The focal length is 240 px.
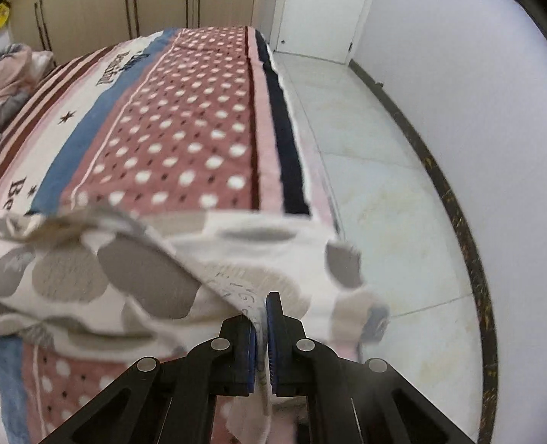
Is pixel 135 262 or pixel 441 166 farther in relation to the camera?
pixel 441 166

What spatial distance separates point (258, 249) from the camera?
0.227 m

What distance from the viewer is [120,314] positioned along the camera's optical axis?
6.17 inches

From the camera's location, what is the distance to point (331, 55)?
1.979 meters

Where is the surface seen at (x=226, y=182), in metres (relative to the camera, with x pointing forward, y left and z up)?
(0.273, 0.055, 0.048)

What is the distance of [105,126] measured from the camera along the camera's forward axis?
317mm

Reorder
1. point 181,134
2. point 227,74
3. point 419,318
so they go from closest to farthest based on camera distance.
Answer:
point 181,134 < point 227,74 < point 419,318

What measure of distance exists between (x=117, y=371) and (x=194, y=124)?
338 mm

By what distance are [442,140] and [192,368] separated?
1638mm

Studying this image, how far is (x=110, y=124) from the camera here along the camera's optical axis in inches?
12.67

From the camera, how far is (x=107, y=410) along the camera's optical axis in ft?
0.121

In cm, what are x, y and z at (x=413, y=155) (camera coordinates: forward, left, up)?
(133.3, -94.6, 46.4)

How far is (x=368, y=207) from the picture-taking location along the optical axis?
1003 millimetres

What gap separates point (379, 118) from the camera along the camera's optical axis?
149.3 centimetres

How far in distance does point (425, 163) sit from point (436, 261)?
0.713m

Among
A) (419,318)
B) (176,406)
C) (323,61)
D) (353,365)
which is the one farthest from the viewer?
(323,61)

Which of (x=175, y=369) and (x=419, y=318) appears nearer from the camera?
(x=175, y=369)

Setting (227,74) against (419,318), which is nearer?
(227,74)

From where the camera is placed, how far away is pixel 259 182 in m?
0.281

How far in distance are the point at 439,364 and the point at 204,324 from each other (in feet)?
3.453

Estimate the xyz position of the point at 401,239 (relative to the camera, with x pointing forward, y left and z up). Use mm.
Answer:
(944, -578, -71)

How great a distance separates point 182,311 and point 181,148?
22.3cm

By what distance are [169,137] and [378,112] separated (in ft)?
5.757
